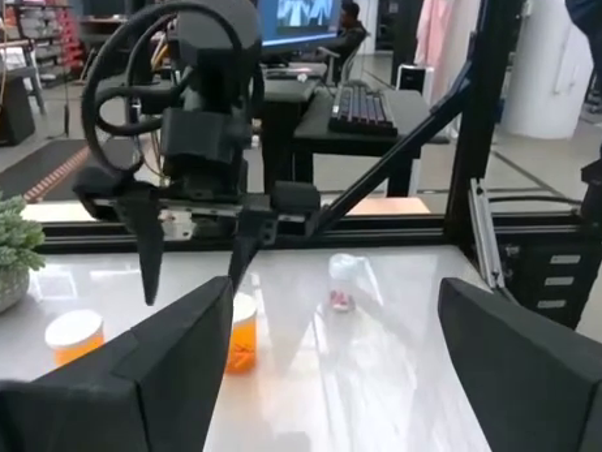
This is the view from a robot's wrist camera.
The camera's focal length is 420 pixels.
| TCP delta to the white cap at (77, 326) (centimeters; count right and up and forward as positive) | [-21.1, -16.2, 22.6] |
